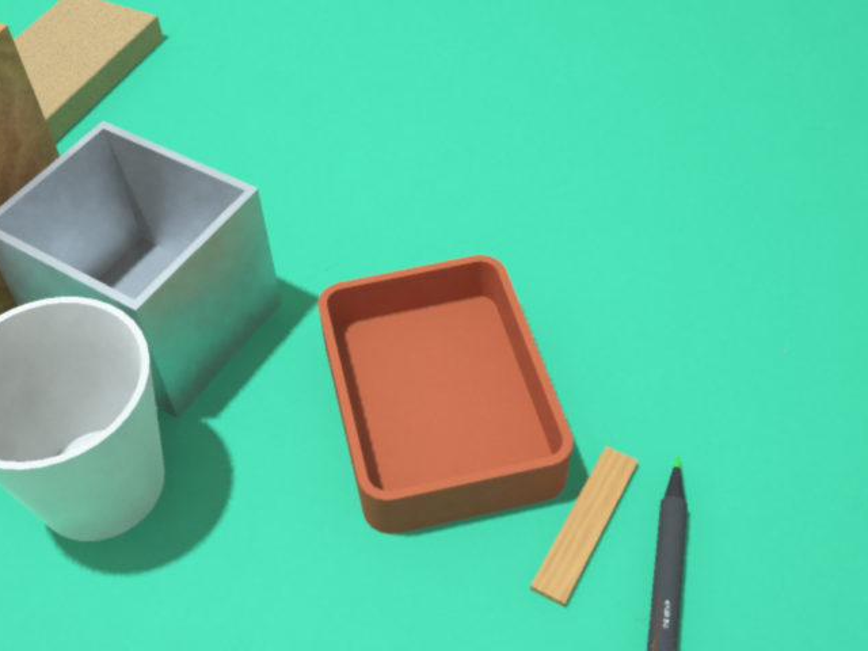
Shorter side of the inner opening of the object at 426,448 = 0.088 m
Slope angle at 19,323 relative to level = 81 degrees
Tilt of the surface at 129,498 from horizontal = 81 degrees
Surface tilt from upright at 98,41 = 90 degrees
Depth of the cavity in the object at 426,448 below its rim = 0.027 m
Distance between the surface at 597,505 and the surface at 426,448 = 0.083 m
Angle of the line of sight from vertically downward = 39 degrees
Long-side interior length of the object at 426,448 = 0.119 m
